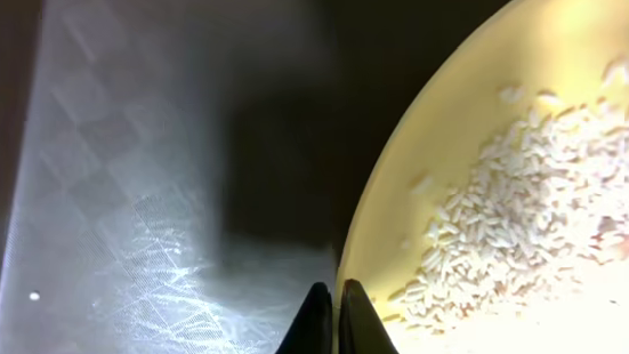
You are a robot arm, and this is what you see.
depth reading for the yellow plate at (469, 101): 91 mm.
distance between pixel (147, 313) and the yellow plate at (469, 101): 109 mm.
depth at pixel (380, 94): 106 mm.
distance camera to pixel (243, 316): 115 mm.
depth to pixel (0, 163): 100 mm.
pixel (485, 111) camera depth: 92 mm.
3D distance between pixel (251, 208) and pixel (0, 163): 66 mm.
